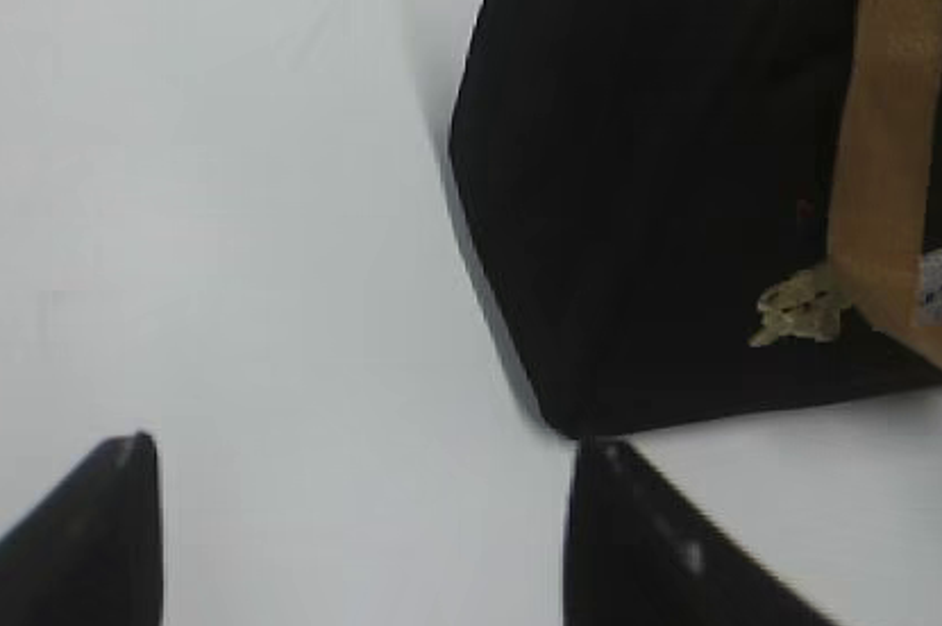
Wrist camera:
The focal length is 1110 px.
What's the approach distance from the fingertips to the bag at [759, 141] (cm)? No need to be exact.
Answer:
8 cm
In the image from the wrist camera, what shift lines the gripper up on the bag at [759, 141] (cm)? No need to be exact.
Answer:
right: 7 cm, up: 2 cm
